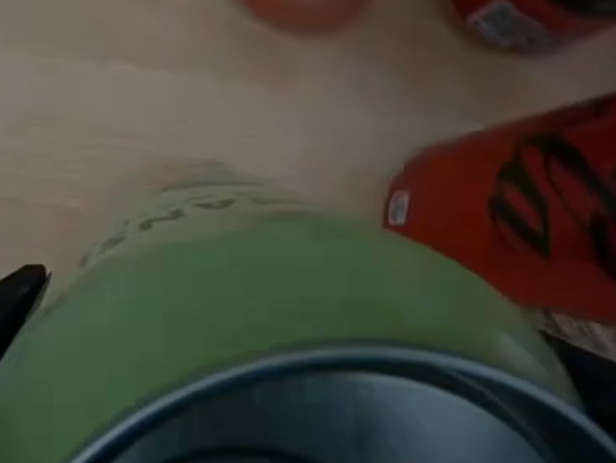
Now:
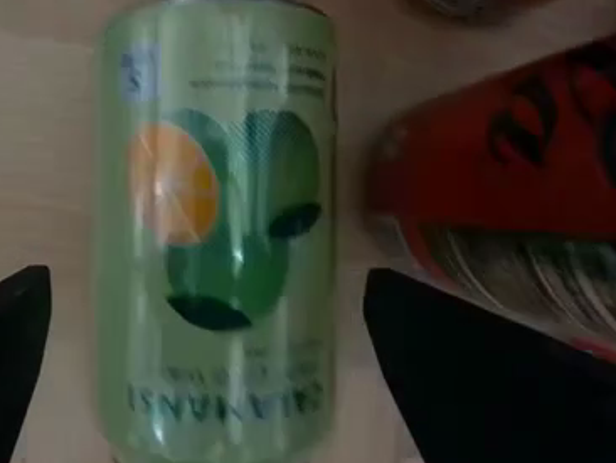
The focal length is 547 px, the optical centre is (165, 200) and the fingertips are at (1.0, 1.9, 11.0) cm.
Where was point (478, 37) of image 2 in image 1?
[527, 67]
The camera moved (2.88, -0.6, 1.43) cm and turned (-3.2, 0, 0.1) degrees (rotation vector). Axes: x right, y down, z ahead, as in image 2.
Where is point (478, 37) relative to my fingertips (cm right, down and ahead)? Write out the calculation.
In image 1: (527, 67)
Lens distortion: small
Without the rotation = (527, 67) rotated by (3.2, 0, -0.1) degrees = (532, 34)
Disparity in x = 532 − 478 = 54 px
Pixels from centre = 532 − 165 = 367 px
Depth = (focal length × move right − pixels from centre × move ahead) ÷ disparity = (547 × 2.88 − 367 × 1.43) ÷ 54 = (1575.36 − 524.81) ÷ 54 = 1050.55 ÷ 54 = 19.5 cm
Right of the camera ≈ 11.3 cm
Down from the camera ≈ -5.9 cm
From the fingertips = (right, down, depth) − fingertips = (11.3, -5.9, 19.5) − (1.0, 1.9, 11.0) = (10.3, -7.8, 8.5) cm
Would closing now pinch that exact spot? no
